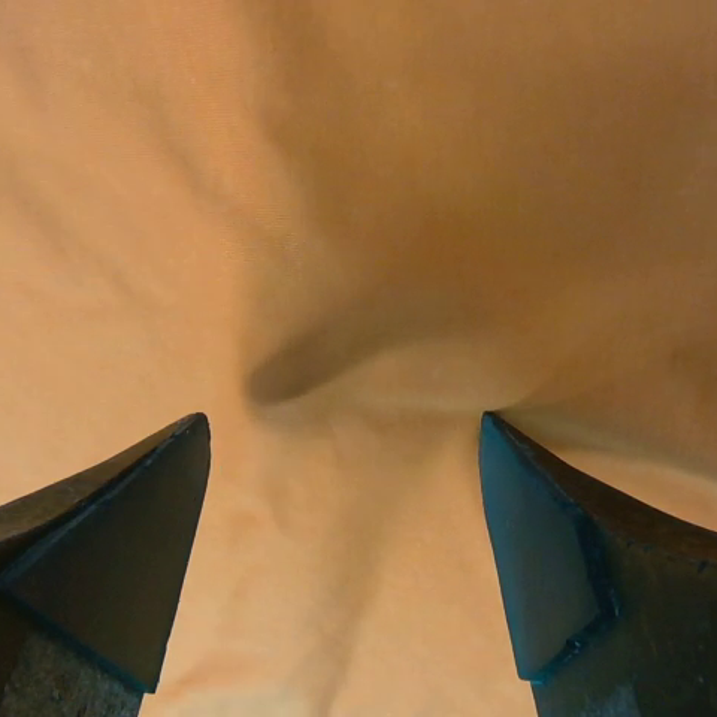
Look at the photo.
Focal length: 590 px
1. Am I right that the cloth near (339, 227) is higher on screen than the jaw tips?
yes
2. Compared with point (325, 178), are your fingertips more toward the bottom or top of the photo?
bottom
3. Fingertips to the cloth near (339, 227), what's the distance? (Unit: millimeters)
50
